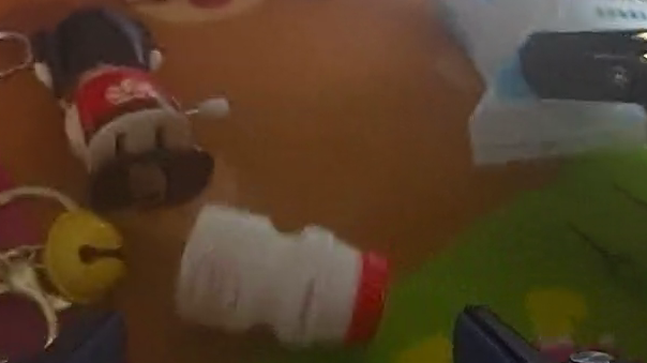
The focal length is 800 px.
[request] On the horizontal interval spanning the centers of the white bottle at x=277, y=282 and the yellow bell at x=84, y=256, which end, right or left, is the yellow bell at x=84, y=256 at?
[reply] Left.
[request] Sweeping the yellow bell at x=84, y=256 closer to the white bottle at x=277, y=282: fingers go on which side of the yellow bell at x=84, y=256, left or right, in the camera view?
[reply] Left.
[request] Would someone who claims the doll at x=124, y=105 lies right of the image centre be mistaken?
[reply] Yes.
